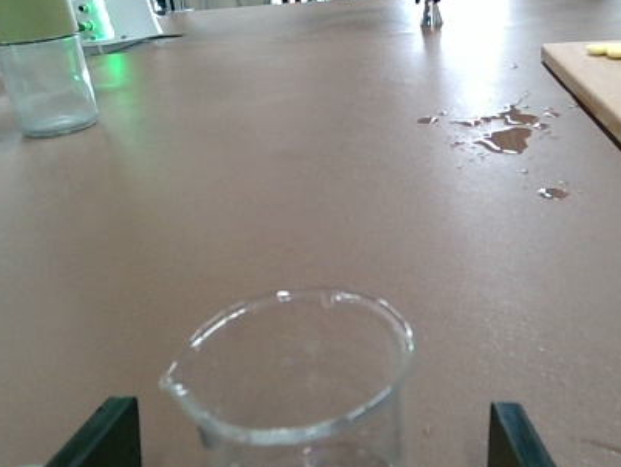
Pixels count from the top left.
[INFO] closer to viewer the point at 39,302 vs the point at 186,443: point at 186,443
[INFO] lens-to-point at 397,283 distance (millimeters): 251
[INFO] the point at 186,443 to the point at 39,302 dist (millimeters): 125
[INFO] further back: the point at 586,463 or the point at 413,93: point at 413,93
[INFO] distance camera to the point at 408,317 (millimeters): 228
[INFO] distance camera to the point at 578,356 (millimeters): 195
